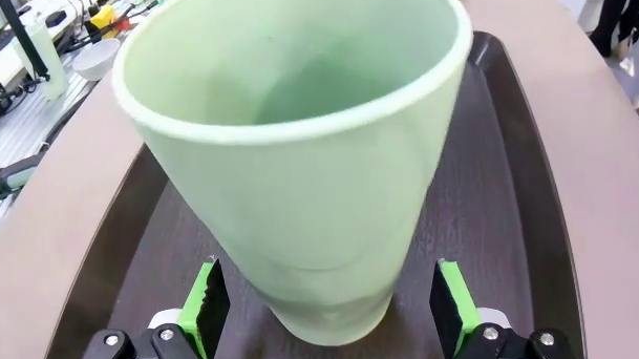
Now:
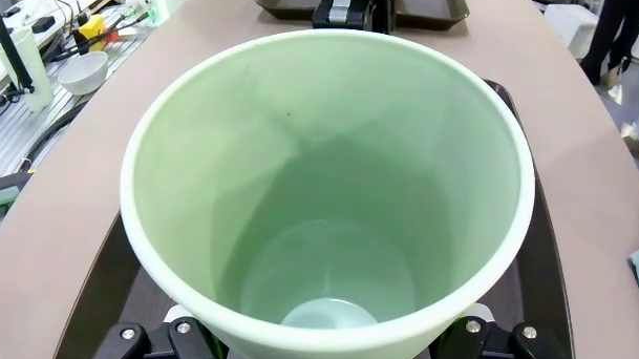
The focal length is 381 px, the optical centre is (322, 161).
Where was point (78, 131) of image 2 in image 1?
[94, 102]
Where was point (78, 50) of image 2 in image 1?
[90, 40]
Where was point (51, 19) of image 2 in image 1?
[63, 13]
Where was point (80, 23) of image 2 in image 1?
[91, 14]
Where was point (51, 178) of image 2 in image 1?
[69, 145]
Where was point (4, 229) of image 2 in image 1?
[24, 194]
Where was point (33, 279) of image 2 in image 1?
[50, 234]
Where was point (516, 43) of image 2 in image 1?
[512, 1]
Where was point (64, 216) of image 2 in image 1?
[81, 175]
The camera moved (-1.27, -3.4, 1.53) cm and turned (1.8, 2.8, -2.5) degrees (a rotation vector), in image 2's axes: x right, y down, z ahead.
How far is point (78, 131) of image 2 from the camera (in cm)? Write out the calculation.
In image 1: (94, 102)
Lens distortion: too large to triangulate
Estimated depth ≈ 34.3 cm
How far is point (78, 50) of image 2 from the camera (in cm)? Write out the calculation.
In image 1: (90, 40)
Lens distortion: too large to triangulate
Estimated depth ≈ 71.7 cm
